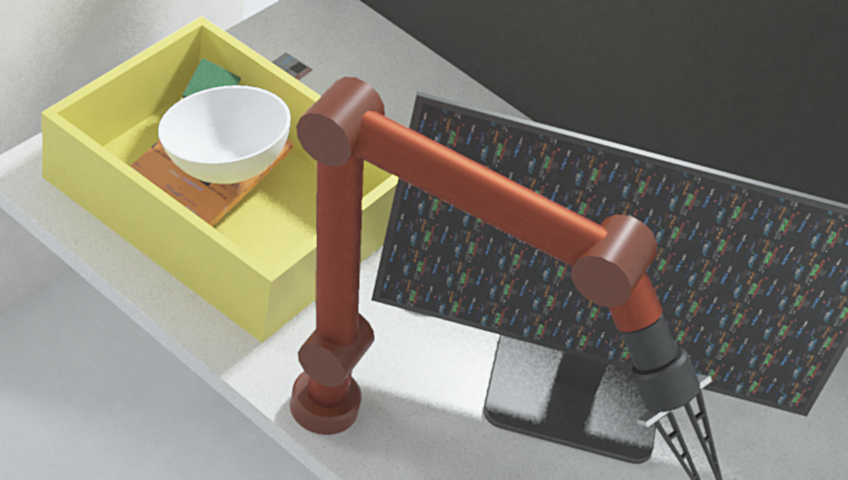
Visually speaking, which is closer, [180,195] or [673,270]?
[673,270]

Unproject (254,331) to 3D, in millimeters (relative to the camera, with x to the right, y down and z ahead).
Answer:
(-215, 116, 1998)

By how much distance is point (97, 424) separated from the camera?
2.599 meters

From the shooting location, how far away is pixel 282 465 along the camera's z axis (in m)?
2.606

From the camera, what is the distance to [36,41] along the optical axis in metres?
2.354

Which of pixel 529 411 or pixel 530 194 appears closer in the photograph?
pixel 530 194

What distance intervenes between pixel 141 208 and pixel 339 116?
518 mm

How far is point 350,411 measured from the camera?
6.264 ft

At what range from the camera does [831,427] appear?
2.066m

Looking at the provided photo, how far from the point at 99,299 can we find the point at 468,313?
3.400ft

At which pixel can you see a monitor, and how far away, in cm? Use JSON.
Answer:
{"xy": [708, 276], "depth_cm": 182.7}

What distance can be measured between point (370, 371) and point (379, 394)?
1.46 inches

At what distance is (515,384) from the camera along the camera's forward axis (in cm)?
201.3

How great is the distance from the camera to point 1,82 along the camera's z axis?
2347 mm

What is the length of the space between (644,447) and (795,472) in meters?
0.201

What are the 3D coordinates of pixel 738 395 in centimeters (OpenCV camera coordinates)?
(39.2, 19.4, 196.2)

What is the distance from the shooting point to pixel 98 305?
2768 mm
